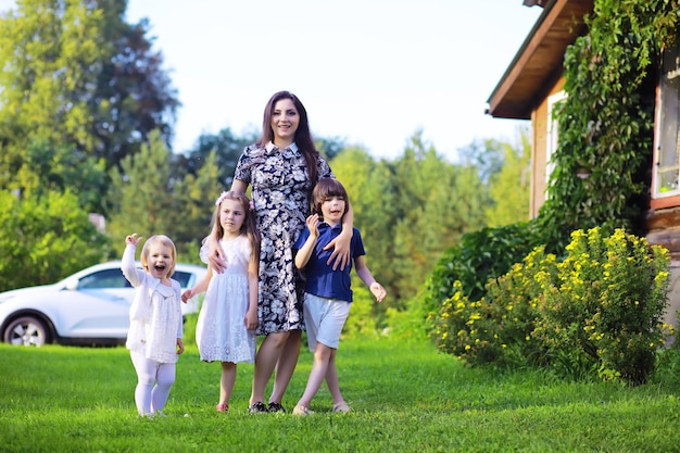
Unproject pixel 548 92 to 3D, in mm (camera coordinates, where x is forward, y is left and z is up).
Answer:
(13281, -3040, 1953)

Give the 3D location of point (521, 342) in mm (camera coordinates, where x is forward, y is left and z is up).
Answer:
(8773, -1757, -1122)

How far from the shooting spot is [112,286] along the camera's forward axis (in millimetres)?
16328

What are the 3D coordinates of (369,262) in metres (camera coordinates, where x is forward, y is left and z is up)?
(25.52, -0.84, -1.01)

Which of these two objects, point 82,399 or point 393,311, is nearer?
point 82,399

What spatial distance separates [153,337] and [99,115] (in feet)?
118

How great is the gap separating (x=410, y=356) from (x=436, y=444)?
683 centimetres

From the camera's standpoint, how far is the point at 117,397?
796cm

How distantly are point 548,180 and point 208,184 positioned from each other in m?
20.1

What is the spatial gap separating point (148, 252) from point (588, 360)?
4.02 metres

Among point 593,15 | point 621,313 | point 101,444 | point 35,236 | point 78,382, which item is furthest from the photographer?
point 35,236

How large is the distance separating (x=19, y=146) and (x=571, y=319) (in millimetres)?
32407

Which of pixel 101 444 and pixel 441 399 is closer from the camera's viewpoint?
pixel 101 444

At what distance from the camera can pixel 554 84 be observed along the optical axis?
1305 cm

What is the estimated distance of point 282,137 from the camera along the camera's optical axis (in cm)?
673

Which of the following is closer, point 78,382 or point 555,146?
point 78,382

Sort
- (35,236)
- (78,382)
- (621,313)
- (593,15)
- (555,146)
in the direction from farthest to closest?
(35,236) → (555,146) → (593,15) → (78,382) → (621,313)

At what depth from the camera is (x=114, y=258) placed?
26703 mm

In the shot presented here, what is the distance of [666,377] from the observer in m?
7.54

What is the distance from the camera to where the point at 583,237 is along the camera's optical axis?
8.37 meters

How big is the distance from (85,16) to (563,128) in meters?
32.5

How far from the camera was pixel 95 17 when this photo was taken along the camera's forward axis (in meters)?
39.6

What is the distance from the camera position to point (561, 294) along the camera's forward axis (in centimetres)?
784
